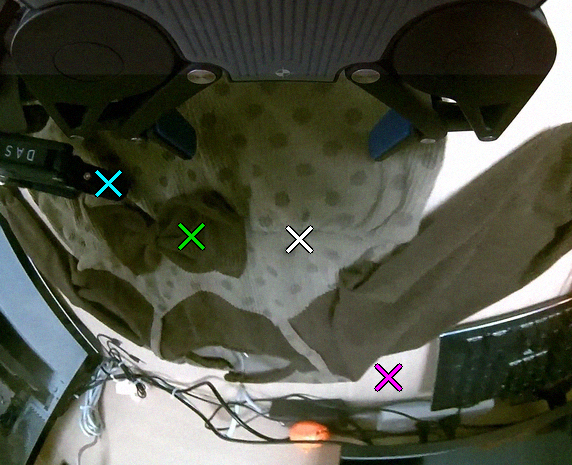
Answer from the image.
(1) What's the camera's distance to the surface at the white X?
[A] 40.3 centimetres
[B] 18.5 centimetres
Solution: [B] 18.5 centimetres
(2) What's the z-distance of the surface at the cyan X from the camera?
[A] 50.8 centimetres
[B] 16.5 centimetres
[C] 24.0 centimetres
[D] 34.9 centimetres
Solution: [B] 16.5 centimetres
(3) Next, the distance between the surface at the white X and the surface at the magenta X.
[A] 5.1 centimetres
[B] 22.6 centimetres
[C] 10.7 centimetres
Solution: [B] 22.6 centimetres
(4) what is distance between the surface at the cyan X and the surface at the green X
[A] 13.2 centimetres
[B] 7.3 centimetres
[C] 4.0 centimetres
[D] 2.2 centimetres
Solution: [B] 7.3 centimetres
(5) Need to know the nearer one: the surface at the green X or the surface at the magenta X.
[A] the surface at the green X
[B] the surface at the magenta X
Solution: [A] the surface at the green X
